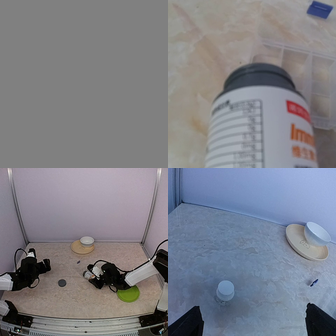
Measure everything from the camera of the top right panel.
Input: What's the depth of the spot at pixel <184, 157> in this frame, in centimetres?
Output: 12.7 cm.
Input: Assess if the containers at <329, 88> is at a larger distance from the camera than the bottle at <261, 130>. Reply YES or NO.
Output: YES.
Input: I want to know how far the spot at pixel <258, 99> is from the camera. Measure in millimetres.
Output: 77 mm.
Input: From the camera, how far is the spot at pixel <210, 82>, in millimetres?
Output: 159 mm.
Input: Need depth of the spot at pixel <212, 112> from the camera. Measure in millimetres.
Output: 91 mm.
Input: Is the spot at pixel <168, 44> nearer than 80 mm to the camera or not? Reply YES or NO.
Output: NO.
